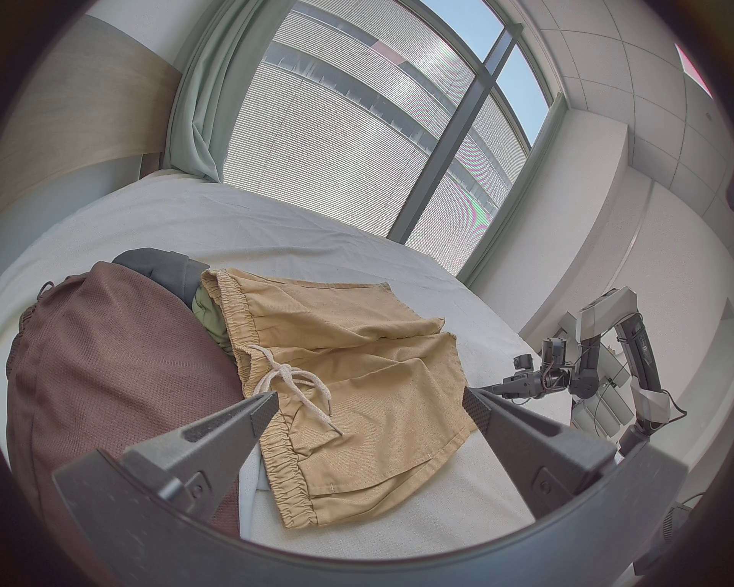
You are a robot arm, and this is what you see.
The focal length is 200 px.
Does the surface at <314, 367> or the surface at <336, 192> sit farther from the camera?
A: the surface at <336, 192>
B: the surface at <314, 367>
A
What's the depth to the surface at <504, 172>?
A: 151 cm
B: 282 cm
A
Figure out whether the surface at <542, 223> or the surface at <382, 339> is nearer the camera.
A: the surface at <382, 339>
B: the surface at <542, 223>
A
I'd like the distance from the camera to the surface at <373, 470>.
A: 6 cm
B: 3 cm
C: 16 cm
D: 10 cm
C
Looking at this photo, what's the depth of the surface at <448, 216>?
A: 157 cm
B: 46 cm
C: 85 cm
A
